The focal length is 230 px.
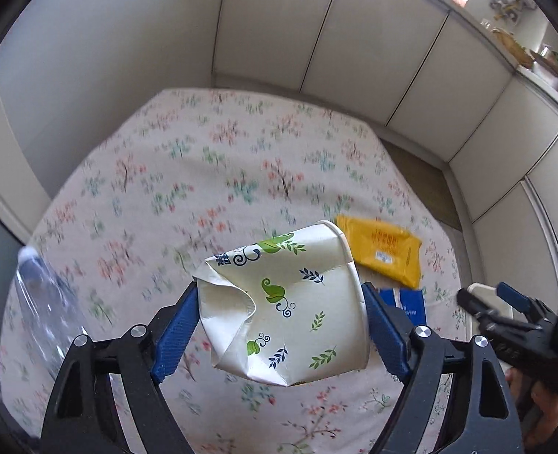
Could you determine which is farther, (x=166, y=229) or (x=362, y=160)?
(x=362, y=160)

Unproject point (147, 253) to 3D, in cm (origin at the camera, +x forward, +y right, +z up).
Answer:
(19.7, -13.1, -2.6)

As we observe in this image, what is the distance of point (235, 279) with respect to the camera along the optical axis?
106mm

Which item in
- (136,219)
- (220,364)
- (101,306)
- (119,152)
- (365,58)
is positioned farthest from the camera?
(365,58)

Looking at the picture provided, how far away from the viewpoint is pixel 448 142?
2.573ft

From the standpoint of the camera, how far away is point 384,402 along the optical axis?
6.40 inches

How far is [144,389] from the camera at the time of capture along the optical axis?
4.2cm

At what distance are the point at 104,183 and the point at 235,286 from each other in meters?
0.250

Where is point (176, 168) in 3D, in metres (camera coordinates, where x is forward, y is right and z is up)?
(0.252, -0.126, 0.072)

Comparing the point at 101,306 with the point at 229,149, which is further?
the point at 229,149

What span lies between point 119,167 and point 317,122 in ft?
1.054

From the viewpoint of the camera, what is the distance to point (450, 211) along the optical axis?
2.583 feet

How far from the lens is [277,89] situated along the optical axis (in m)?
0.827

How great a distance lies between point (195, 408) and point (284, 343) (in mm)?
129

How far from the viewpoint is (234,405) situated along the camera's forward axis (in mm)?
145

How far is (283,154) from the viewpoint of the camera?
297 mm

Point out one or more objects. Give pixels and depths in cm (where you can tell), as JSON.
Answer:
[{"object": "crumpled paper cup", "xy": [283, 307], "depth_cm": 10.1}, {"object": "floral tablecloth", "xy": [209, 178], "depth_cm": 25.6}, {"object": "clear plastic bottle", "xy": [48, 307]}]

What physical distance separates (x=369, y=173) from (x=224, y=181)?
22.0 centimetres
